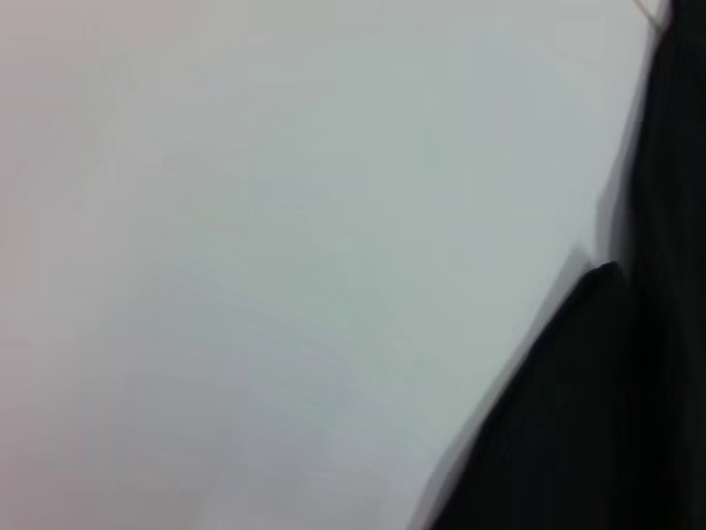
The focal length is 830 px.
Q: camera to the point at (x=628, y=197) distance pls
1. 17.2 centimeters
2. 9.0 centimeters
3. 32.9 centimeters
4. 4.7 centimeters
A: 3
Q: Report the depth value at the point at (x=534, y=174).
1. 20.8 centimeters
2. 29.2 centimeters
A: 2
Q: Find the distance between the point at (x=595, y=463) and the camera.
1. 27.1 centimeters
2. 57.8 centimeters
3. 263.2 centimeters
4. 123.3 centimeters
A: 1
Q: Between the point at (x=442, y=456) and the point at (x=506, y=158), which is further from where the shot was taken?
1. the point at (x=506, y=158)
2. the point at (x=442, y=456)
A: 1
